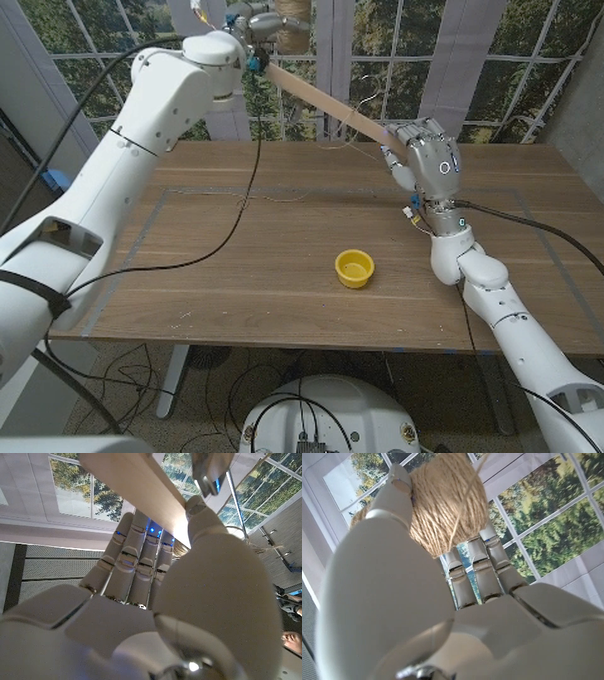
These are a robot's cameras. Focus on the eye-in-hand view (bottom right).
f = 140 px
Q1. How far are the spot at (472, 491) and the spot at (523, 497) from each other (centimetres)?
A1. The distance is about 34.8 centimetres.

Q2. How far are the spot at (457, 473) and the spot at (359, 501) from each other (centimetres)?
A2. The distance is about 43.7 centimetres.

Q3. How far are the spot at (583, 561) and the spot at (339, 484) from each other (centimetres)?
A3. The distance is about 71.8 centimetres.

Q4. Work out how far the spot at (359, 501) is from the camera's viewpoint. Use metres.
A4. About 0.407 metres.

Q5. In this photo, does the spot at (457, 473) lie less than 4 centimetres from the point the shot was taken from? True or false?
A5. false

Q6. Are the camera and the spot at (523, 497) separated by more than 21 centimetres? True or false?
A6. true

